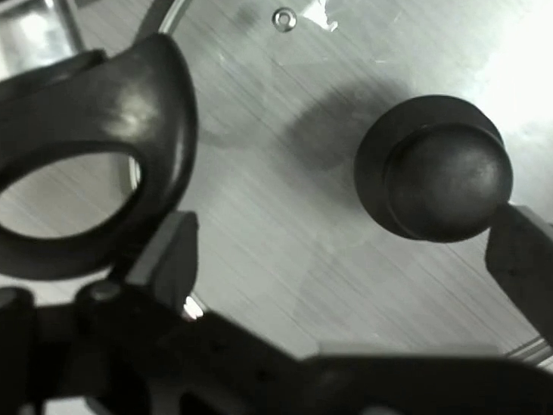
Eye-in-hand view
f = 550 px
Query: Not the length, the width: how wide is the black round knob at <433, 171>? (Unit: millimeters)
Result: That'd be about 56mm.
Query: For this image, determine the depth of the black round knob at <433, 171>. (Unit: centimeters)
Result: I'd say 19.8cm.
